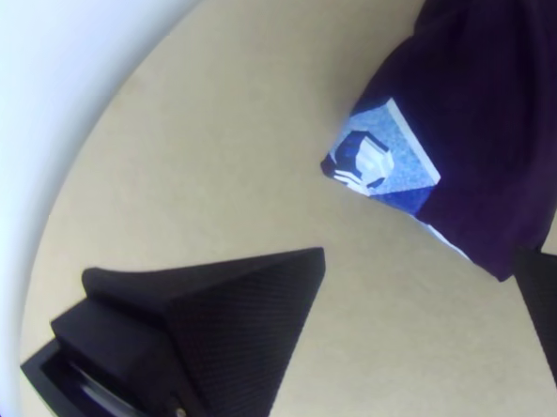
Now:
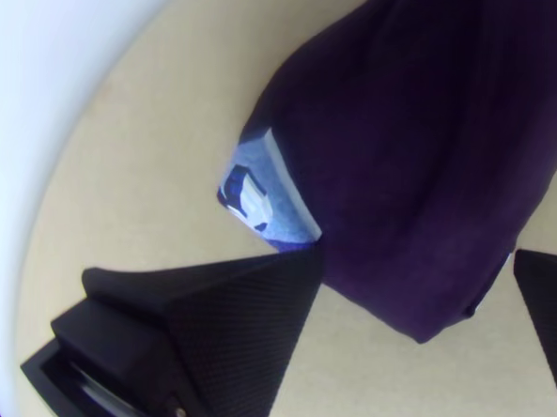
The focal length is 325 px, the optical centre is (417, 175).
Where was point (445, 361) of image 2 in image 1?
[443, 339]
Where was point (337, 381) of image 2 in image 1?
[347, 355]
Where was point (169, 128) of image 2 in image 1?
[199, 122]
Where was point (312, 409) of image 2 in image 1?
[322, 380]
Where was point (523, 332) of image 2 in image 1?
[512, 318]
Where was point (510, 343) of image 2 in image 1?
[501, 326]
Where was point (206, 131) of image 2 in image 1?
[235, 128]
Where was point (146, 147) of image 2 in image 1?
[175, 139]
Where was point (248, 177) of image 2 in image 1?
moved
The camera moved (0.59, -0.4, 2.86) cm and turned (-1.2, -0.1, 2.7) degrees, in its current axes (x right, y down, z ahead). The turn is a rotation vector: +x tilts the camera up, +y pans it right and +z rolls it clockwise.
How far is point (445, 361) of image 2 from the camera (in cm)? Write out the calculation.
Match in image 1: (443, 339)
Lens distortion: too large to triangulate
Estimated depth ≈ 15.3 cm
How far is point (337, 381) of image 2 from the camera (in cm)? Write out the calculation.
Match in image 1: (347, 355)
Lens distortion: too large to triangulate
Estimated depth ≈ 14.5 cm
